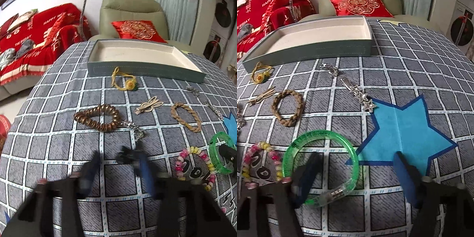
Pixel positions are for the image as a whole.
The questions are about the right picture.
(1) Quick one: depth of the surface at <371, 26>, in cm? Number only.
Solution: 31.9
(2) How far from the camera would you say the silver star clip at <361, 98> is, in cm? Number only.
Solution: 15.3
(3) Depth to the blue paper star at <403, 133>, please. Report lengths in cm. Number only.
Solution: 13.5
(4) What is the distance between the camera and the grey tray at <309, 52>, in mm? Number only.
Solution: 198
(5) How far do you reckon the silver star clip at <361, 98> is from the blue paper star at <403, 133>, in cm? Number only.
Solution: 6.4
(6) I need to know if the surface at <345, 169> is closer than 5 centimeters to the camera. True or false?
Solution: False.
